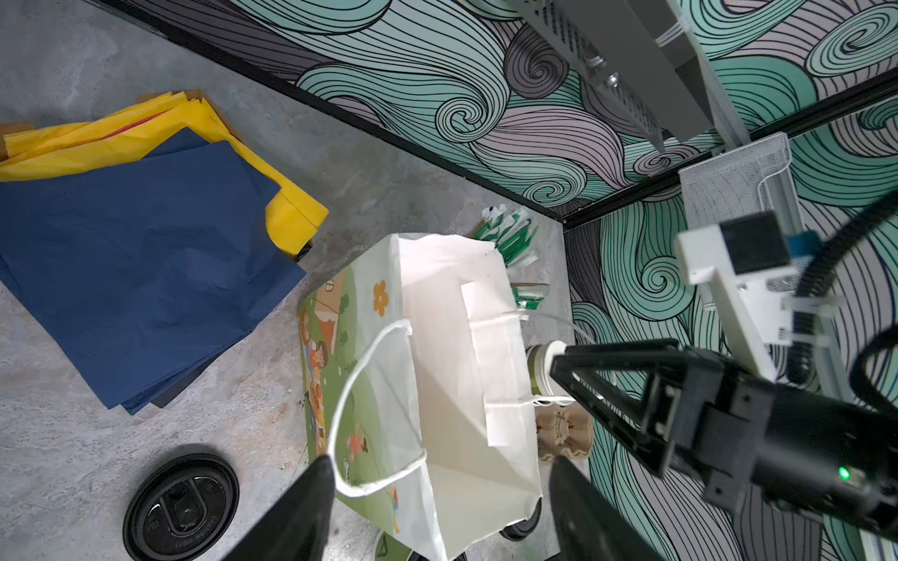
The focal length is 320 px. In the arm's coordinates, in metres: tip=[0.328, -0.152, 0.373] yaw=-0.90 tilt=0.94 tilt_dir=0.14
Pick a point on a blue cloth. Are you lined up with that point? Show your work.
Blue cloth: pixel (145, 265)
Going straight down, the gripper lands at: (263, 414)
Error right in the image: about -0.125 m
Error up in the image: about 0.129 m
Image right, in the arm's axes = (cos(yaw), sin(yaw)) = (cos(-0.90), sin(-0.90)) = (0.622, -0.783)
Image up, in the arm's axes = (-sin(yaw), cos(yaw)) = (0.783, 0.622)
Move = error right * image right + error up * image up = -0.125 * (0.622, -0.783) + 0.129 * (0.783, 0.622) = (0.023, 0.178) m
Target = tip + move = (0.328, -0.152) + (0.023, 0.178) = (0.351, 0.026) m
Length of the move = sqrt(0.023^2 + 0.178^2) = 0.179 m
Lined up (within 0.02 m)? 0.179 >= 0.02, so no
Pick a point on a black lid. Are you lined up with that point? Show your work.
Black lid: pixel (182, 507)
Going straight down, the gripper lands at: (263, 414)
Error right in the image: about -0.062 m
Error up in the image: about -0.076 m
Image right, in the arm's axes = (cos(yaw), sin(yaw)) = (cos(-0.90), sin(-0.90)) = (0.622, -0.783)
Image up, in the arm's axes = (-sin(yaw), cos(yaw)) = (0.783, 0.622)
Move = error right * image right + error up * image up = -0.062 * (0.622, -0.783) + (-0.076) * (0.783, 0.622) = (-0.098, 0.001) m
Target = tip + move = (0.328, -0.152) + (-0.098, 0.001) = (0.230, -0.151) m
Length of the move = sqrt((-0.098)^2 + 0.001^2) = 0.098 m
Lined up (within 0.02 m)? 0.098 >= 0.02, so no
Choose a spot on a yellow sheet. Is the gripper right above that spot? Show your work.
Yellow sheet: pixel (98, 150)
Going straight down, the gripper lands at: (263, 414)
Error right in the image: about -0.187 m
Error up in the image: about 0.240 m
Image right, in the arm's axes = (cos(yaw), sin(yaw)) = (cos(-0.90), sin(-0.90)) = (0.622, -0.783)
Image up, in the arm's axes = (-sin(yaw), cos(yaw)) = (0.783, 0.622)
Move = error right * image right + error up * image up = -0.187 * (0.622, -0.783) + 0.240 * (0.783, 0.622) = (0.072, 0.296) m
Target = tip + move = (0.328, -0.152) + (0.072, 0.296) = (0.400, 0.144) m
Length of the move = sqrt(0.072^2 + 0.296^2) = 0.305 m
Lined up (within 0.02 m)? 0.305 >= 0.02, so no
